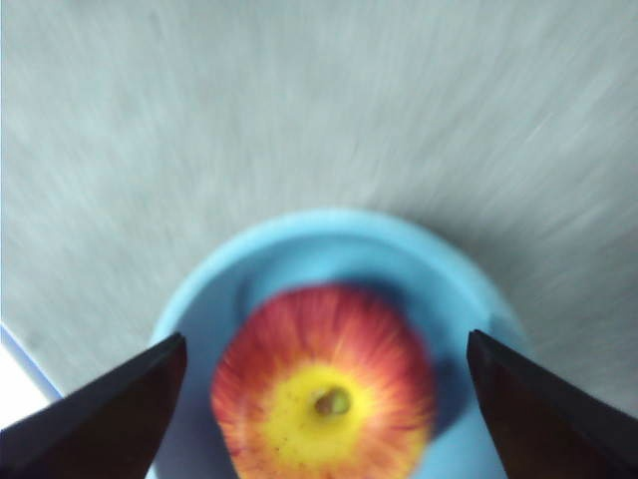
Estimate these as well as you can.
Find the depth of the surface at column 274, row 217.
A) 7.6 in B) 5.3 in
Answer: A
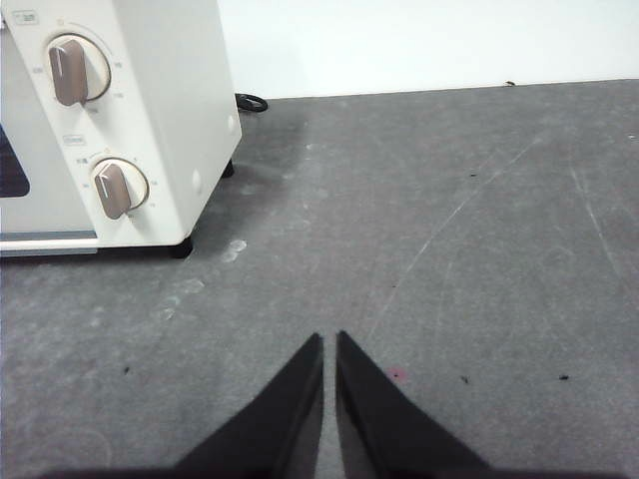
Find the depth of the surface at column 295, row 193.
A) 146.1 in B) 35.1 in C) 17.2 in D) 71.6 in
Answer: C
